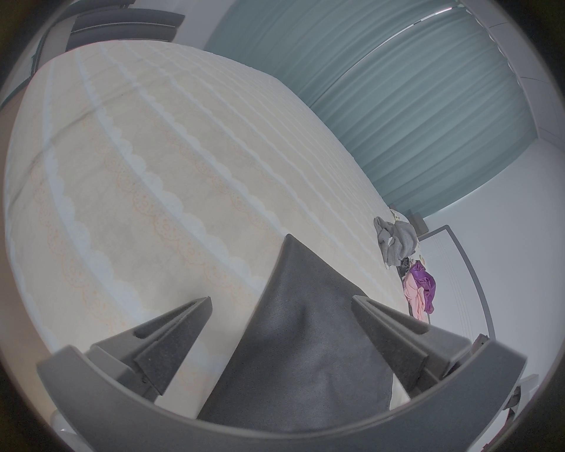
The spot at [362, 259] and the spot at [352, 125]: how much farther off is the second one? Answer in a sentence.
The spot at [352, 125] is 34.3 in farther back.

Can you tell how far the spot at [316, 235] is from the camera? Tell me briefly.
Roughly 9.3 in from the viewpoint.

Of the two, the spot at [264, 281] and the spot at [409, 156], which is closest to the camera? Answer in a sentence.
The spot at [264, 281] is closer.

